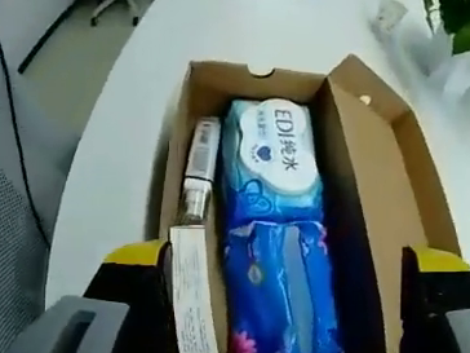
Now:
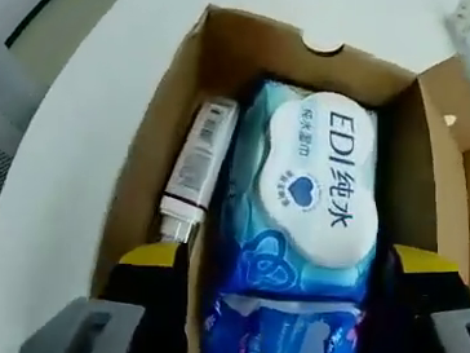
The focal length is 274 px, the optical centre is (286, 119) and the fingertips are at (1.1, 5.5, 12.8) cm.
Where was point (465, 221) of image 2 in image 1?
[402, 170]
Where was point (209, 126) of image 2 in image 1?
[204, 134]
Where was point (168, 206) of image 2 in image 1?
[189, 183]
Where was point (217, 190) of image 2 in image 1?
[217, 169]
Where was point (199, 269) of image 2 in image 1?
[213, 222]
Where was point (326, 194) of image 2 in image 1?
[279, 153]
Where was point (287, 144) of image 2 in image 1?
[251, 131]
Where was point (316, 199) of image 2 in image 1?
[274, 156]
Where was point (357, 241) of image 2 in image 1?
[304, 176]
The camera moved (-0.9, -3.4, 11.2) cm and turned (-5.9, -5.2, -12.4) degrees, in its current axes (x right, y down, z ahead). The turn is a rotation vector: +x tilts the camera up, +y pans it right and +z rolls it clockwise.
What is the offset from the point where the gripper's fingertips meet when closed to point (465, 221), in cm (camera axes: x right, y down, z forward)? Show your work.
Same point in image 1: (402, 170)
Lens distortion: too large to triangulate
Depth by eye: about 21.4 cm
Right of the camera: about 17.7 cm
Down from the camera: about 10.1 cm
From the fingertips = (right, down, depth) - fingertips = (17.7, 10.1, 21.4) - (1.1, 5.5, 12.8) = (16.6, 4.6, 8.6) cm
Would closing now pinch that exact spot? no
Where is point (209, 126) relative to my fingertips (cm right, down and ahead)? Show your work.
Same point in image 1: (204, 134)
Lens distortion: small
With the camera's turn undone = (204, 134) rotated by (5.9, 5.2, 12.4) degrees = (232, 91)
Parallax in y = 91 - 126 = -35 px
Pixels from centre = 91 - 119 = -28 px
Depth = (focal length * move down - pixels from centre * move ahead) / parallax = (274 * (-3.4) - (-28) * 11.2) / (-35) = (-931.6 - (-313.6)) / (-35) = -618 / (-35) = 17.7 cm
Right of the camera = (x - centre x) * depth / focal length = (209 - 286) * 17.7 / 274 = -5.0 cm
Down from the camera = (y - centre y) * depth / focal length = (126 - 119) * 17.7 / 274 = 0.5 cm
From the fingertips = (right, down, depth) - fingertips = (-5.0, 0.5, 17.7) - (1.1, 5.5, 12.8) = (-6.1, -5.0, 4.9) cm
Would closing now pinch that exact spot? no
